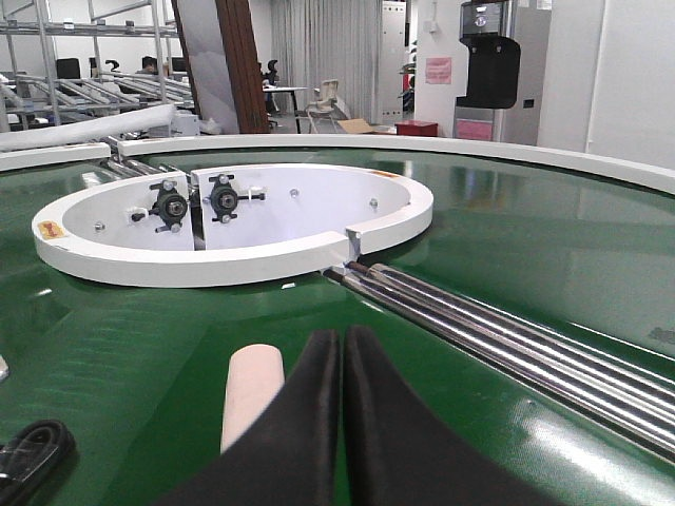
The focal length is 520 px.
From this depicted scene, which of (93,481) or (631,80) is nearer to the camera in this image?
(93,481)

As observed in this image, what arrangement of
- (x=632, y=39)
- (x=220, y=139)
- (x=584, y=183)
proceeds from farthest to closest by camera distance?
(x=632, y=39) → (x=220, y=139) → (x=584, y=183)

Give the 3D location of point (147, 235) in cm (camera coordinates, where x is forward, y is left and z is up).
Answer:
(101.9, 37.5, -0.2)

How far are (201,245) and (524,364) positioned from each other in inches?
31.89

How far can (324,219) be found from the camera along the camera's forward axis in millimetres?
1139

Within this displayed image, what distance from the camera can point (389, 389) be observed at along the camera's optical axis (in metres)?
0.089

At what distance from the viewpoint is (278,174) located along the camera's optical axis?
1.157m

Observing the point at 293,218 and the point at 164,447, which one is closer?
the point at 164,447

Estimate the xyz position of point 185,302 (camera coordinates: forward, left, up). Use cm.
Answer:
(58.7, 17.3, -7.6)

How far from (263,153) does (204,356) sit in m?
1.182

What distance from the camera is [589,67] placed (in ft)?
10.648

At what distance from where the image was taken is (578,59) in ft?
10.770

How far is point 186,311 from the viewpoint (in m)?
0.566

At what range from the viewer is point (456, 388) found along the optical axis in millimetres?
434

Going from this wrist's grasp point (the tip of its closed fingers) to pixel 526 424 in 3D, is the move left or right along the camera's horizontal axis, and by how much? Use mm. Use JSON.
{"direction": "right", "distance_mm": 139}

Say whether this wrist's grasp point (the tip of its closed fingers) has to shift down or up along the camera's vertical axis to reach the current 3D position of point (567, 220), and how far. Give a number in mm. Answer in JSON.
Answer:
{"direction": "up", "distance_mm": 53}

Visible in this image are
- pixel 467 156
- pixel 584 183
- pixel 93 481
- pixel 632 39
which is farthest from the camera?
pixel 632 39

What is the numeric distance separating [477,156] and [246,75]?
39.18 inches

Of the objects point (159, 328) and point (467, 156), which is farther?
point (467, 156)

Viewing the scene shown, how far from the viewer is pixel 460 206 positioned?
0.980 metres

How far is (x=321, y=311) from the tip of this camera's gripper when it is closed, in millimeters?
451

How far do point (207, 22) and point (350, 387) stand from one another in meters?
2.163

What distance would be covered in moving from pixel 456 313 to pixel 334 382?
48.4 centimetres

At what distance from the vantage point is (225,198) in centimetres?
111.4

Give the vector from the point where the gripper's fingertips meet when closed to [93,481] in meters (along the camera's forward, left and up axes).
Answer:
(0.222, 0.161, -0.131)

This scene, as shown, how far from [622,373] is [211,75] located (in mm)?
2021

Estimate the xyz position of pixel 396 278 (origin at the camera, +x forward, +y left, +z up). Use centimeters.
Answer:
(65.2, -7.1, -5.5)
